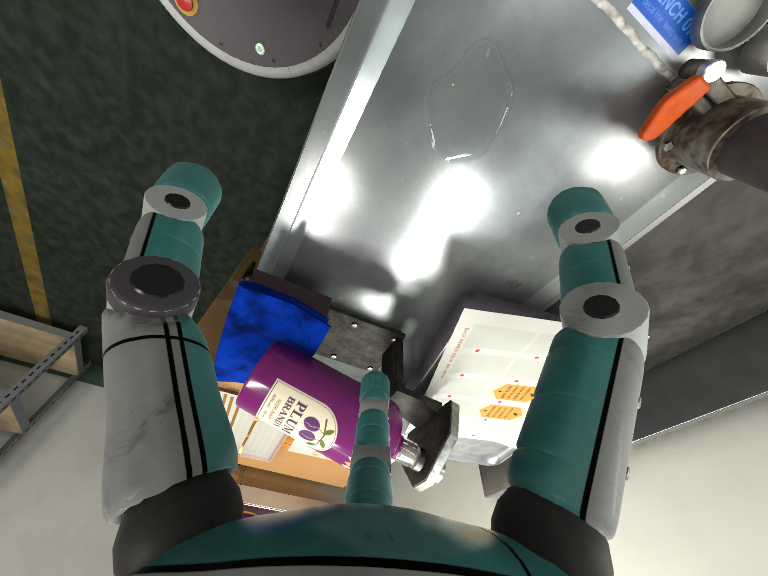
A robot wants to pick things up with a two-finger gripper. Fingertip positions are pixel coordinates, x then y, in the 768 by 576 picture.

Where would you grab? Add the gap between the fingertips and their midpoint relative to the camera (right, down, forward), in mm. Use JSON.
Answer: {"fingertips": [[614, 144], [724, 45]], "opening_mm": 87, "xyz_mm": [240, -161, 255]}

